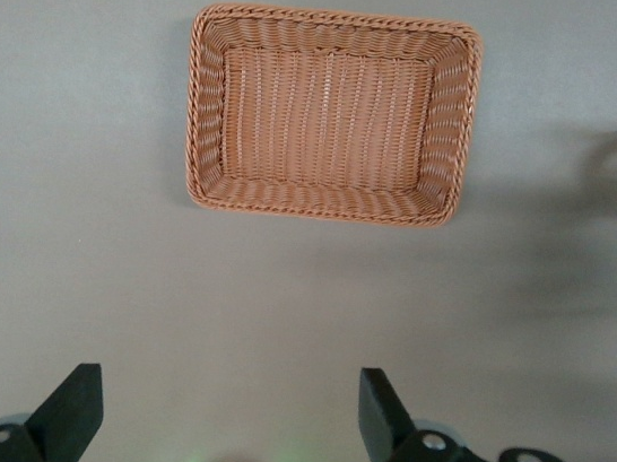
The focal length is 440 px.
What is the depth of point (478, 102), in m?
0.583
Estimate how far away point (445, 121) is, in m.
0.557
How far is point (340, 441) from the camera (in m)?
0.696
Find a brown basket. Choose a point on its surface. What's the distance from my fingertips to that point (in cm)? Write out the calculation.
Where the fingertips would meet: at (231, 391), depth: about 16.4 cm
Brown basket: at (327, 113), depth: about 58.8 cm
Forward = object depth - fingertip depth = 58.8 - 16.4 = 42.4 cm
Right of the fingertips: about 10.2 cm
Down from the fingertips: about -21.4 cm
Straight-line distance = sqrt(forward^2 + right^2 + down^2) = sqrt(42.4^2 + 10.2^2 + (-21.4)^2) = 48.6 cm
